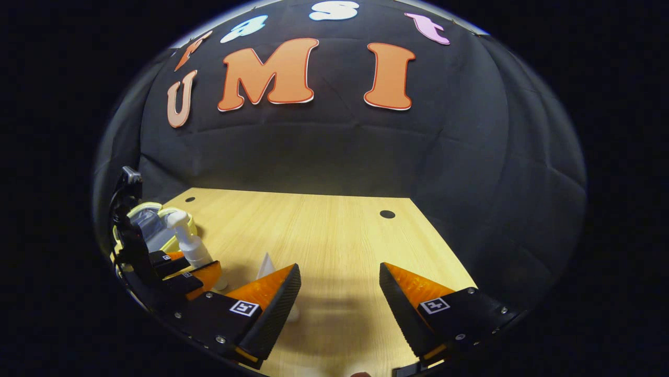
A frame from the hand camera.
Looking through the camera, the spot at pixel (364, 313) is about 0.212 meters away.
As far as I can tell, the spot at pixel (288, 79) is 0.390 meters from the camera.
The distance between the lens and the spot at pixel (277, 172) is 0.603 meters.
The camera sees the spot at pixel (325, 100) at a depth of 0.444 meters.
From where the picture was taken, the spot at pixel (422, 162) is about 0.565 meters away.
From where the picture was taken, the spot at pixel (257, 311) is about 0.064 meters away.
